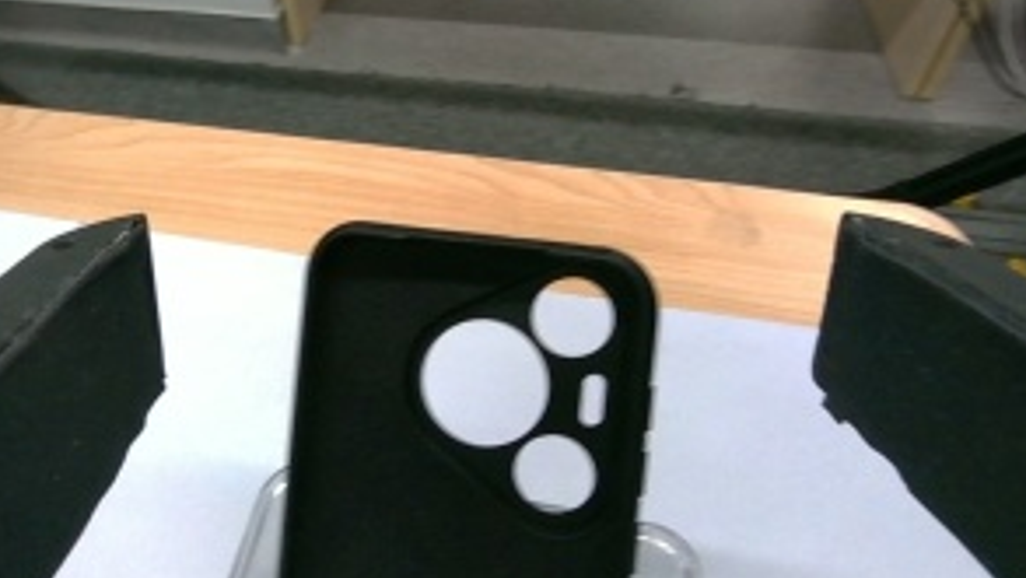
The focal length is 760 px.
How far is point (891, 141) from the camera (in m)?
1.30
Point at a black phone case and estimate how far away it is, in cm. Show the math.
Pixel: (414, 534)
Opposite edges: (297, 418), (642, 452)
Apparent size = √((642 - 297)² + (452 - 418)²) = 347 px
Actual size ≈ 7.7 cm
Depth = focal length · actual size / apparent size = 760 · 7.7 / 347 = 16.9 cm
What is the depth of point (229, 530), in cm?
24.7
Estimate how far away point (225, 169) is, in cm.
40.0
